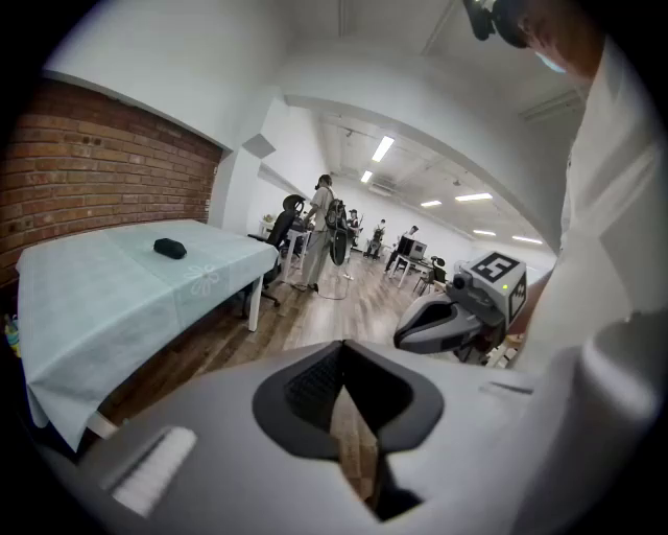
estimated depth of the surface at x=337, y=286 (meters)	2.62
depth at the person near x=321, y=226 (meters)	1.86
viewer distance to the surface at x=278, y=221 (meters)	1.15
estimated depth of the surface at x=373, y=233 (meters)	5.18
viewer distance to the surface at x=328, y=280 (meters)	2.77
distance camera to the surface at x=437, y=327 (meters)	0.15
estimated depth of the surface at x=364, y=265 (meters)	4.69
